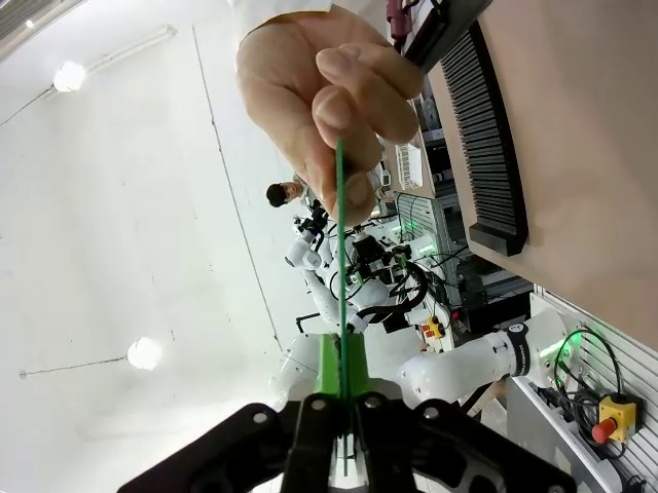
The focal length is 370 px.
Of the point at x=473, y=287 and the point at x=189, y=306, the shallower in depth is the point at x=473, y=287.
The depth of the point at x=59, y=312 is 463 centimeters.
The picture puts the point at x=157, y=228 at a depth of 473 centimeters.
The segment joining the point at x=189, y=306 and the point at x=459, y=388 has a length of 496 centimeters.
